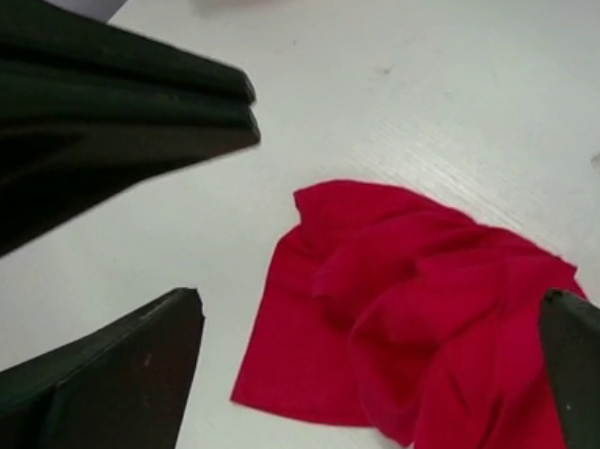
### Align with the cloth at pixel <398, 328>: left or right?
Right

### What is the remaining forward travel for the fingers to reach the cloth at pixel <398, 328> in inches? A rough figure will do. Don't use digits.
Five inches

